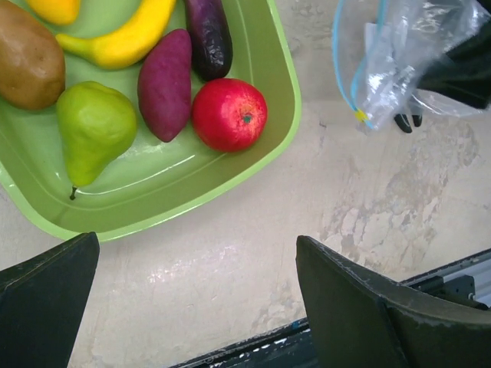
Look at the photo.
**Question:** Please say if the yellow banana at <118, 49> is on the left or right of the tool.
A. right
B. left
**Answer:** B

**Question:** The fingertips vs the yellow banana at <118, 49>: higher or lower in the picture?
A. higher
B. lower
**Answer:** B

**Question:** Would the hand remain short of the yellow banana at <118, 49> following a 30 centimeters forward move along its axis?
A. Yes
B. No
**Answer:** B

